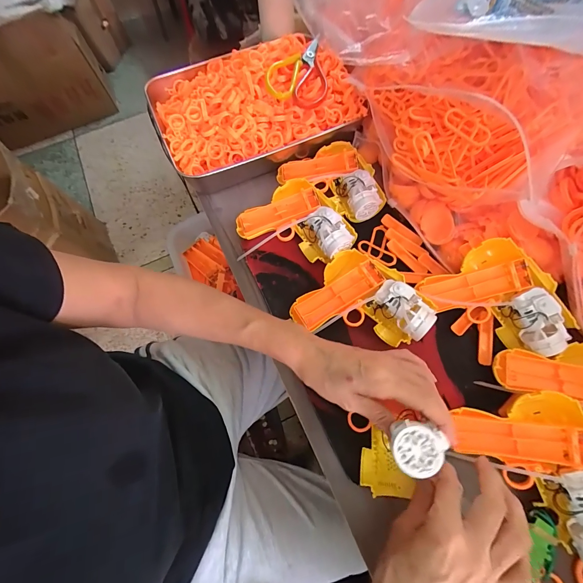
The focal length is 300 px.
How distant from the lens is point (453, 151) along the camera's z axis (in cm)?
34.6

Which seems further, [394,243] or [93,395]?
[394,243]

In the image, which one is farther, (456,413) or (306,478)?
(306,478)

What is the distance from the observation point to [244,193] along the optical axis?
0.461 metres

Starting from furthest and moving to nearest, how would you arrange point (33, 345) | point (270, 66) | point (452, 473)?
point (270, 66) → point (452, 473) → point (33, 345)

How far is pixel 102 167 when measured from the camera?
4.756 ft

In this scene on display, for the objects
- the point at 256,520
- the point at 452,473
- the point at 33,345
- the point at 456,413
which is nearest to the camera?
the point at 33,345

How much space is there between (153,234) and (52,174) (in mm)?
669

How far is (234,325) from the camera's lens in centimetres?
30.6

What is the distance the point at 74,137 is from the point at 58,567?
1.900 metres

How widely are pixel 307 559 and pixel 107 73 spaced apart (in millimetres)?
2294

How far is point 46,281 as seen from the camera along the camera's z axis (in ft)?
0.787

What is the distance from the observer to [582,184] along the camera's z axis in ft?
1.091

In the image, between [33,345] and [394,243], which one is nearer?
[33,345]

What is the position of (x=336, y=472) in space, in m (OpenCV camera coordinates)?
(0.048, 0.191, 0.321)

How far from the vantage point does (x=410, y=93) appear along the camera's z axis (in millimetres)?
372

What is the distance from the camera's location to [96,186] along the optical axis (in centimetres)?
139.5

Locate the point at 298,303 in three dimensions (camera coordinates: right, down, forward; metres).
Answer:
(0.009, 0.015, 0.363)

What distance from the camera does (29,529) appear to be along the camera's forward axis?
0.164m

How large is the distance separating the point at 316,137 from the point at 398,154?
0.415 feet

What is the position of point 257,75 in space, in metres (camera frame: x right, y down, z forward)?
(-0.049, -0.311, 0.436)

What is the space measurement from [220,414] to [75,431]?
0.251 metres

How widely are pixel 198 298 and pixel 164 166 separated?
136.2cm
